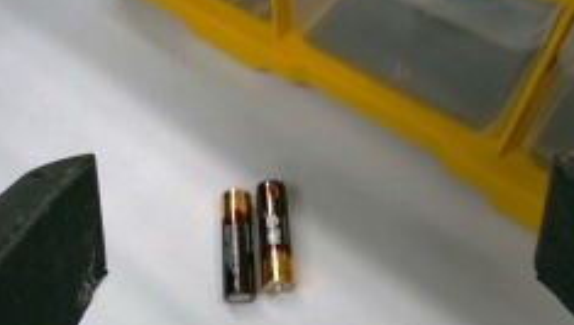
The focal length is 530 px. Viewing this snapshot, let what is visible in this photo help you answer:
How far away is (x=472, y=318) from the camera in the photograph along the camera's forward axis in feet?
0.708

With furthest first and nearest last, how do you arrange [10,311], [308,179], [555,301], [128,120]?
[128,120] → [308,179] → [555,301] → [10,311]

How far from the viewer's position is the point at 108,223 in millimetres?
249

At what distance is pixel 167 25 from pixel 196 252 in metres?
0.152

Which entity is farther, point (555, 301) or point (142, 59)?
point (142, 59)

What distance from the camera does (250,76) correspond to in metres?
0.293

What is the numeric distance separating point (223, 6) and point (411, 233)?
6.18 inches

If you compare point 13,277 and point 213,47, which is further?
point 213,47

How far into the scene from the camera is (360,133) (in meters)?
0.268

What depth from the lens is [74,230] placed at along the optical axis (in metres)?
0.085

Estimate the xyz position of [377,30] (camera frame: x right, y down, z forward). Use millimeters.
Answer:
(39, -58, 231)

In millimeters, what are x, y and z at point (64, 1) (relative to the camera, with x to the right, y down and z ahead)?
(-145, -106, 339)

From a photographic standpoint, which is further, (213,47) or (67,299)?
(213,47)

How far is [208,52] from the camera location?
305 millimetres

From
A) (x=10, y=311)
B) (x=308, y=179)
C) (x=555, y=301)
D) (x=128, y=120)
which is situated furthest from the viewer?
(x=128, y=120)

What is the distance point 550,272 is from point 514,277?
0.138 metres

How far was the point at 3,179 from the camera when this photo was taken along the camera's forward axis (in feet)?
0.874

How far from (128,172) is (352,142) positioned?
4.45 inches

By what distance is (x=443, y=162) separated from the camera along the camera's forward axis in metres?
0.243

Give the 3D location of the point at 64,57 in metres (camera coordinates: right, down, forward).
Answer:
(-0.133, -0.063, 0.311)

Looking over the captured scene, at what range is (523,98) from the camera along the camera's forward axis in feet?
0.642

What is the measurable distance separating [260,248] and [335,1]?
11.3 centimetres

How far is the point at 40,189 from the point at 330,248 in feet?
0.554
